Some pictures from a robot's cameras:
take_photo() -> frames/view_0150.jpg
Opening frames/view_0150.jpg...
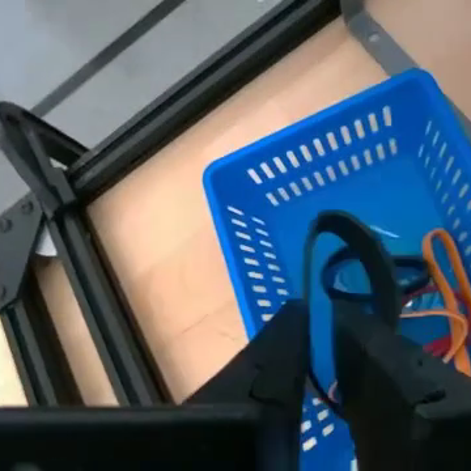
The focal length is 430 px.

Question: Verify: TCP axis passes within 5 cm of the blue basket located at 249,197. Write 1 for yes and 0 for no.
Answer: 1

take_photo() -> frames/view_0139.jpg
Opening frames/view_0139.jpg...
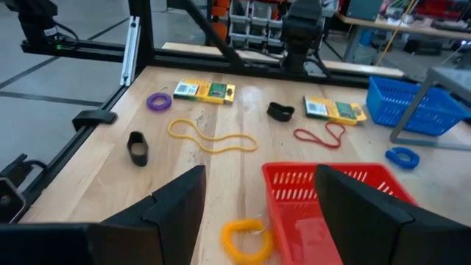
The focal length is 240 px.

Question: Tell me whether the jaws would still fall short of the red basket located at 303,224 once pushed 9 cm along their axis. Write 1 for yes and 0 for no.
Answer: 1

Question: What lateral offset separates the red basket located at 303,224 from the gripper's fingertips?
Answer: right: 6.6 cm

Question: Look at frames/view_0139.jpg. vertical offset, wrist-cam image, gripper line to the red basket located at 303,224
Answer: down: 13.8 cm

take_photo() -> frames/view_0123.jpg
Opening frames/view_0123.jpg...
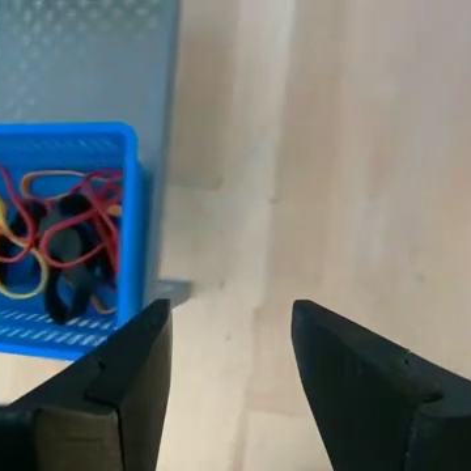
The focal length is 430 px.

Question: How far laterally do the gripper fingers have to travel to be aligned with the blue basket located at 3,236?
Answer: left: 12.3 cm

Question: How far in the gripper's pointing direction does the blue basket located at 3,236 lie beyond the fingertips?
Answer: 13.7 cm

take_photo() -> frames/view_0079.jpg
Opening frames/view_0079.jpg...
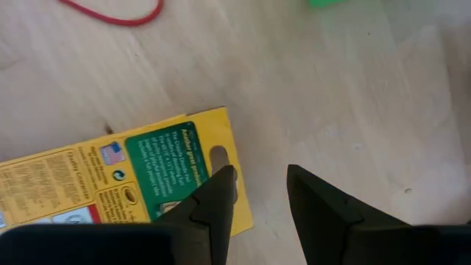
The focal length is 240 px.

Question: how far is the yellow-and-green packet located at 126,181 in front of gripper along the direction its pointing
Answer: 0.6 cm

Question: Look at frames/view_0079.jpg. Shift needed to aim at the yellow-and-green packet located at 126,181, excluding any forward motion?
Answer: left: 6.6 cm, down: 0.8 cm

